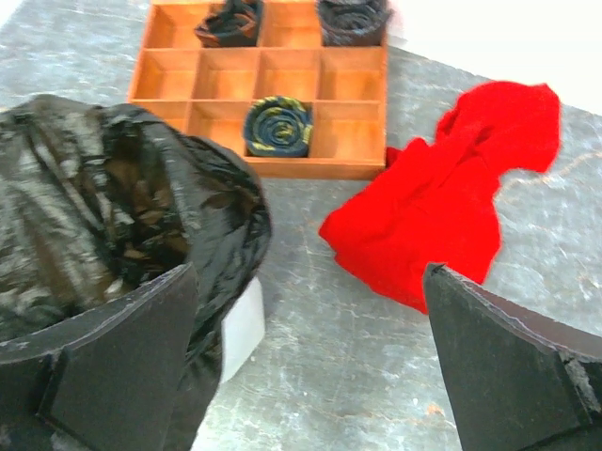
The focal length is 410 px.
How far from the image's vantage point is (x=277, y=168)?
20.34 inches

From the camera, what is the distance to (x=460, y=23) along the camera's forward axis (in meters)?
0.534

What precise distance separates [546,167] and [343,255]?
0.931 ft

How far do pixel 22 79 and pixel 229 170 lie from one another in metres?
0.594

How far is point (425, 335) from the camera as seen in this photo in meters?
0.464

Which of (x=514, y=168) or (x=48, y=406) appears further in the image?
(x=514, y=168)

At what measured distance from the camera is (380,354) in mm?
463

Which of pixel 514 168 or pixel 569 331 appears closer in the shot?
pixel 569 331

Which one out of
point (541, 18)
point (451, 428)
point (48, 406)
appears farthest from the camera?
point (541, 18)

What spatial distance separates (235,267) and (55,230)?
0.146 meters

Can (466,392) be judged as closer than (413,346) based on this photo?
Yes

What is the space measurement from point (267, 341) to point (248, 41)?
1.298 feet

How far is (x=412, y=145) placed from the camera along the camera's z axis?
48.7cm

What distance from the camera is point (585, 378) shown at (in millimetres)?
60

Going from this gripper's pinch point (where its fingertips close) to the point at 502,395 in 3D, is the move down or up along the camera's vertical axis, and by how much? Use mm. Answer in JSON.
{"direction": "down", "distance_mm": 20}

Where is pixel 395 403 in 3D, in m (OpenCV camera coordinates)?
(0.105, 0.198, 0.445)

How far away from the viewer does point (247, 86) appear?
591 mm

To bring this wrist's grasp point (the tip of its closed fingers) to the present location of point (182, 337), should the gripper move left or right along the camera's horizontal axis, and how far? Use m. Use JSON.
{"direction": "left", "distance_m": 0.041}

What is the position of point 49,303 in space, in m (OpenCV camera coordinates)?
(-0.177, 0.055, 0.290)

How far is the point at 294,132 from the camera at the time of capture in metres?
0.514

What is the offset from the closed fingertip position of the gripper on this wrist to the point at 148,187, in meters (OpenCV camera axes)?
(-0.107, -0.043, 0.131)

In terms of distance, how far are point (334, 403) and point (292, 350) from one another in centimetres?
7.5

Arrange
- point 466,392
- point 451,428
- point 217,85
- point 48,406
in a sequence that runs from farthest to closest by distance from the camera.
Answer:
point 217,85, point 451,428, point 466,392, point 48,406

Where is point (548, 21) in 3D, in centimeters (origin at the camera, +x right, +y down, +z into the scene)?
(29.7, -24.5, 47.5)

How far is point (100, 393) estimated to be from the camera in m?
0.083

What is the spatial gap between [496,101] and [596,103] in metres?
0.138

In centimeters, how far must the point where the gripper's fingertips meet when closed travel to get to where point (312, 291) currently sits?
35.1
